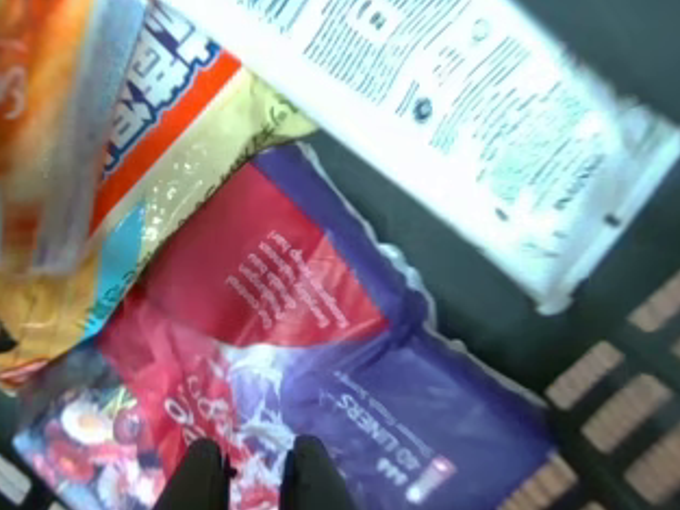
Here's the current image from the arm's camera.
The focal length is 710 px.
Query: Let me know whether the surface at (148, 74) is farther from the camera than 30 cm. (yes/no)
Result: no
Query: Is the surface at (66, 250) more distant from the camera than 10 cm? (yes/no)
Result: yes
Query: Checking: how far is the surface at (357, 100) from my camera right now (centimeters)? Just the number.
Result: 18.6
